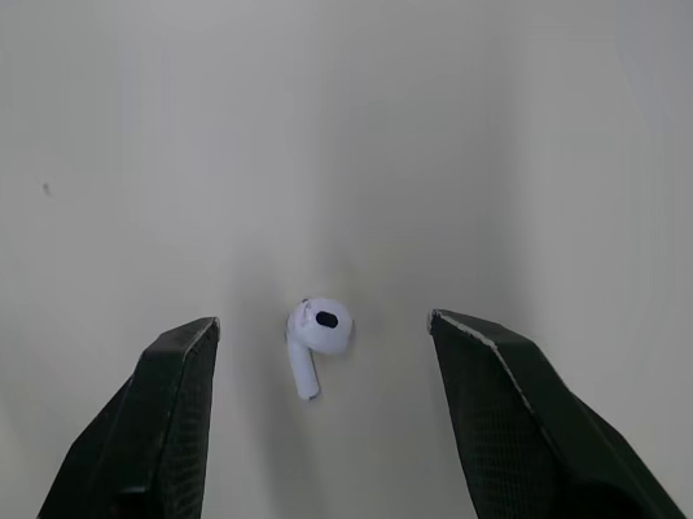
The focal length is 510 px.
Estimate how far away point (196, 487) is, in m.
0.077
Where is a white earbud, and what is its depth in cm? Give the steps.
Position in the image: (319, 324)
Edge pixels: (288, 349), (345, 349)
Apparent span = 345 - 288 = 57 px
Physical span ≈ 1.6 cm
Depth = focal length * physical span / apparent span = 510 * 1.6 / 57 = 14.3 cm
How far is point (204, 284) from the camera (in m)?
0.139
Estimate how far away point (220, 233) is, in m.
0.136
